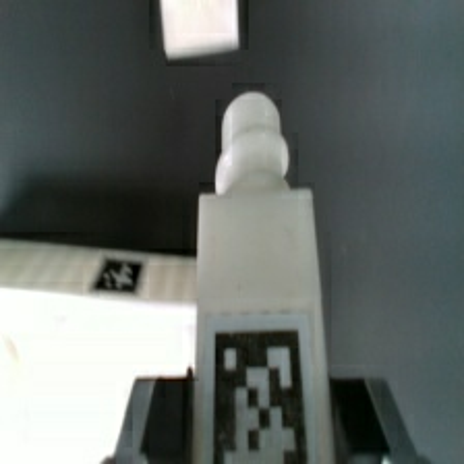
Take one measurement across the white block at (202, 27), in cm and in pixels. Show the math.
True span ≈ 2.9 cm
Opposite edges: (161, 30), (236, 25)
Apparent span = √((236 − 161)² + (30 − 25)²) = 75 px
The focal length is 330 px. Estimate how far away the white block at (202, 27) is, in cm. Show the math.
Distance = focal length × true span ÷ apparent span = 330 × 2.9 ÷ 75 = 12.8 cm
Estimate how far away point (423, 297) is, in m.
0.204
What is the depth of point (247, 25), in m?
0.159
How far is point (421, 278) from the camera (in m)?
0.200
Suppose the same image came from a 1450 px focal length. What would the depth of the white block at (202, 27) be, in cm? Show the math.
Distance = focal length × true span ÷ apparent span = 1450 × 2.9 ÷ 75 = 56.1 cm
